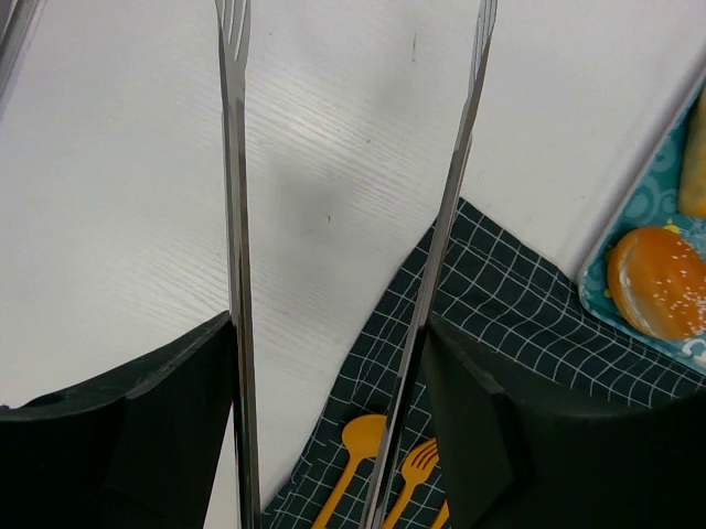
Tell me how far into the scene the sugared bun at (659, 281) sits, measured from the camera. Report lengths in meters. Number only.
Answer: 0.261
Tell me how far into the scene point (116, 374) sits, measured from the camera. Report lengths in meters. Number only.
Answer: 0.091
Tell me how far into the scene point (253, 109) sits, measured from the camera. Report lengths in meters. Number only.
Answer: 0.256
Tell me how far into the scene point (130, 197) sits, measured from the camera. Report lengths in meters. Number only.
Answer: 0.260
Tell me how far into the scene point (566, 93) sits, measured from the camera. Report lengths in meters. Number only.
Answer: 0.271
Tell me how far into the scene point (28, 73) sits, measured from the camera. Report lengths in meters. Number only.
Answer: 0.241
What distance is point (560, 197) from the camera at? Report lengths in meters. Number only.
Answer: 0.286
